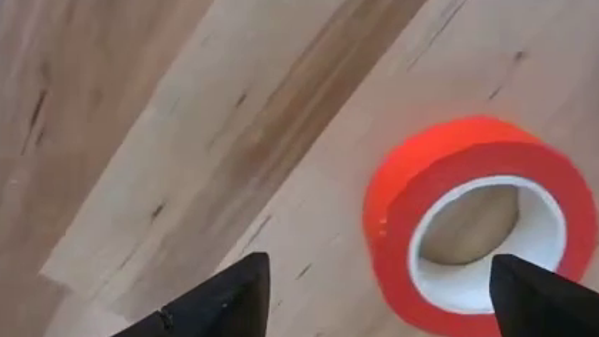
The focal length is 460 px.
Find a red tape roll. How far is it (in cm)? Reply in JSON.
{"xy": [472, 153], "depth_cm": 11.8}
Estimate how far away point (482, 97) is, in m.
0.138
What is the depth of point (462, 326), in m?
0.137
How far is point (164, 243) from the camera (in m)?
0.149
